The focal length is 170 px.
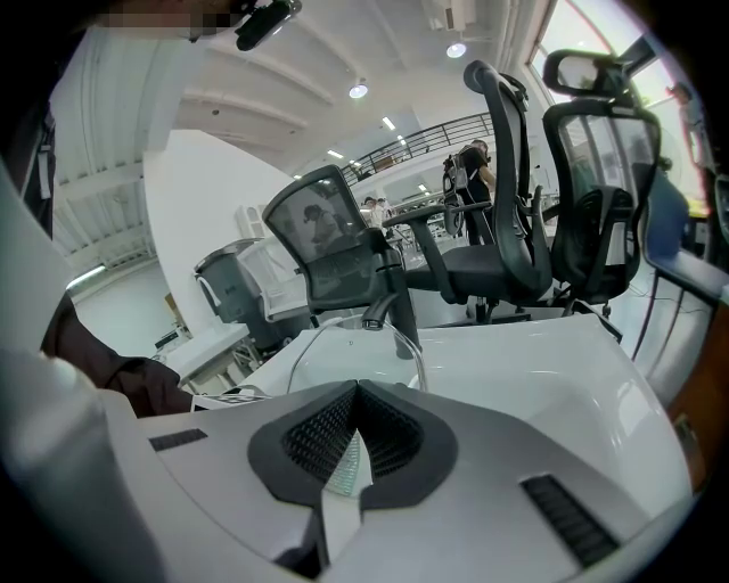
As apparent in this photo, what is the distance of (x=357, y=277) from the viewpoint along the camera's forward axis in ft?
2.508

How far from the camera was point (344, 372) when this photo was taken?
0.319 metres

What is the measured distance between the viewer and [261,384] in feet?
1.102

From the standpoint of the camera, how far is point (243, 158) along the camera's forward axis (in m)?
2.198

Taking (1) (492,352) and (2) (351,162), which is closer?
(1) (492,352)

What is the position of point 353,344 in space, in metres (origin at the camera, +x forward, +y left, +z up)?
(0.372, 0.013, -0.104)

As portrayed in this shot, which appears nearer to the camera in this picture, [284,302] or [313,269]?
[313,269]

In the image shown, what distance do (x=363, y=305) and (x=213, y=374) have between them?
815mm

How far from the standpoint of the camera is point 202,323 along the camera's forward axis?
1.383 m

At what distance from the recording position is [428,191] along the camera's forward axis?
14.648 feet

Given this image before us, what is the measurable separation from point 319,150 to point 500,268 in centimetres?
608.7

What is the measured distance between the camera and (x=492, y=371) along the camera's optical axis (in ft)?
0.628

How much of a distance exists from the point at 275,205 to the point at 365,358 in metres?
0.706

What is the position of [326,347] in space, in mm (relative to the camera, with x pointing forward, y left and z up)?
(397, 79, -120)

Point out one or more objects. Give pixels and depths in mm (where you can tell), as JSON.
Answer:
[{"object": "faucet", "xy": [386, 306], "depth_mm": 209}, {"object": "sink", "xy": [547, 366]}]

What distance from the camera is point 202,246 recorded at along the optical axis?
1664mm

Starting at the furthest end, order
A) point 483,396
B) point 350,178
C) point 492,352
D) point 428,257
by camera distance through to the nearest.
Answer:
point 350,178, point 428,257, point 492,352, point 483,396

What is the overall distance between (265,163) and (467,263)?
3983 mm
